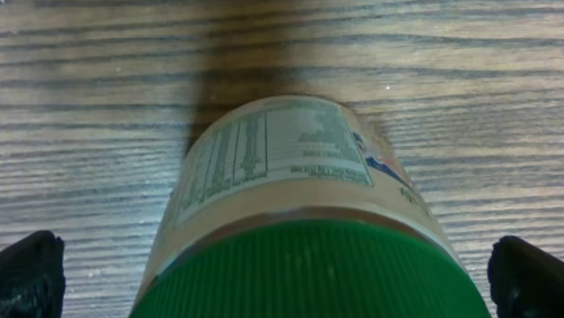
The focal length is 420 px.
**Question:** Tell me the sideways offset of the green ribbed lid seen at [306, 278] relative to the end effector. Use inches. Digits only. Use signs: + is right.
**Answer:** 0.1

